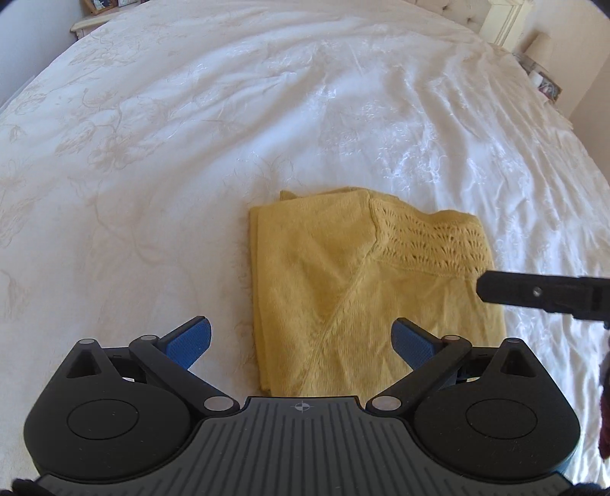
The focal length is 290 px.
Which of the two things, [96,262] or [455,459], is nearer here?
[455,459]

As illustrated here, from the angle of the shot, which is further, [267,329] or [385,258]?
[385,258]

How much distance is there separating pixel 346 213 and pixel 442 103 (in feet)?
1.20

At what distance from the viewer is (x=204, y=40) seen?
387mm

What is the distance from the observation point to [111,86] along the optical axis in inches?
11.49

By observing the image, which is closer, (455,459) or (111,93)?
(455,459)

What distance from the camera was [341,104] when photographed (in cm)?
33.7

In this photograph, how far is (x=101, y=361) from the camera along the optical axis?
0.07 meters

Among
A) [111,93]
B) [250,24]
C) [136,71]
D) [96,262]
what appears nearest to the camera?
[96,262]

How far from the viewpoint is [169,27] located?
400mm

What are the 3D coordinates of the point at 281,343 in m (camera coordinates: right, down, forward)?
(-0.014, 0.063, 0.192)

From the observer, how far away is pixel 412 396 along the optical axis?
62 mm

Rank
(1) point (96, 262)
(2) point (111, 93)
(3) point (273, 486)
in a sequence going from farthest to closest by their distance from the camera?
(2) point (111, 93), (1) point (96, 262), (3) point (273, 486)

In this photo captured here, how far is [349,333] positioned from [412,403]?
14.6 centimetres

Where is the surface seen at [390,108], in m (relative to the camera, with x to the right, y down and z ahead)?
(0.132, -0.214, 0.362)

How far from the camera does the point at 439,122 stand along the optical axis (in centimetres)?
37.2

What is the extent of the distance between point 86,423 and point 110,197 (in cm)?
23.6

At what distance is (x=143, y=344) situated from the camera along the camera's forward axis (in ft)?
0.28

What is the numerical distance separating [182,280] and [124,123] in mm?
221

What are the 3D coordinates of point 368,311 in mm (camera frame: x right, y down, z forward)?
(53, 45, 214)

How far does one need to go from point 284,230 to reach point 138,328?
0.14 m

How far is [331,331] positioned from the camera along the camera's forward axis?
20.2cm

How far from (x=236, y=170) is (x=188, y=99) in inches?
5.75
